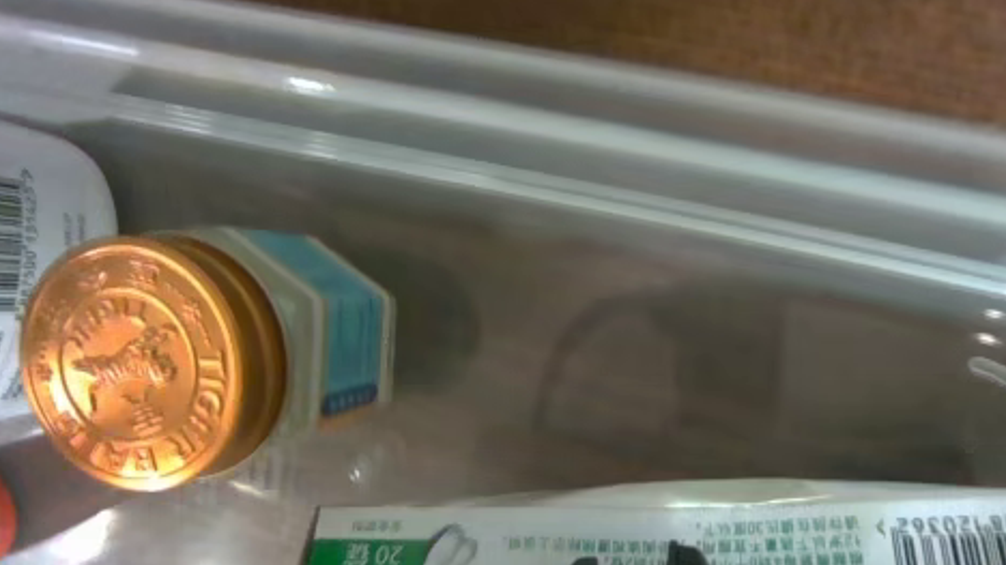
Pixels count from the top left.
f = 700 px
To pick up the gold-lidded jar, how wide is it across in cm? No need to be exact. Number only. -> 4
